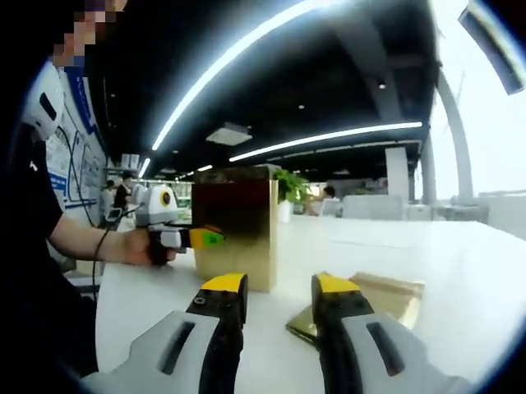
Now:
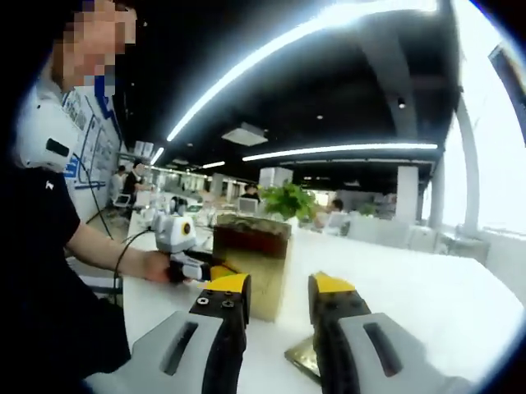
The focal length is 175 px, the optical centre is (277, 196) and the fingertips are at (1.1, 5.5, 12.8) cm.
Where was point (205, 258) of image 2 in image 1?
[184, 227]
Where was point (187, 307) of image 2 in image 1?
[178, 297]
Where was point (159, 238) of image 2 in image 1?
[138, 211]
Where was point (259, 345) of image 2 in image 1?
[254, 320]
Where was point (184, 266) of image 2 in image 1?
[162, 233]
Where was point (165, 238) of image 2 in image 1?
[143, 209]
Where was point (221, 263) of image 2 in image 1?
[202, 226]
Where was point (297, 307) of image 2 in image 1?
[294, 274]
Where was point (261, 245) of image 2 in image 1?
[247, 204]
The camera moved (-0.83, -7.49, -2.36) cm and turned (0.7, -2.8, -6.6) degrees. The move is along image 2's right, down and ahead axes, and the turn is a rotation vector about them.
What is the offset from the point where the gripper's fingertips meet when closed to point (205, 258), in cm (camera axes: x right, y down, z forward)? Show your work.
In image 1: (184, 227)
Lens distortion: too large to triangulate
Depth by eye: about 29.7 cm
Right of the camera: about -13.7 cm
Down from the camera: about 11.8 cm
Offset = (right, down, depth) - fingertips = (-13.7, 11.8, 29.7) - (1.1, 5.5, 12.8) = (-14.8, 6.3, 16.9) cm
If I closed now, would that point be between the fingertips? no
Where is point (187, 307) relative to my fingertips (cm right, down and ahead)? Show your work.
In image 1: (178, 297)
Lens distortion: too large to triangulate
Depth by eye: about 22.9 cm
Right of the camera: about -15.5 cm
Down from the camera: about 19.3 cm
Offset = (right, down, depth) - fingertips = (-15.5, 19.3, 22.9) - (1.1, 5.5, 12.8) = (-16.6, 13.8, 10.1) cm
If I closed now, would that point be between the fingertips? no
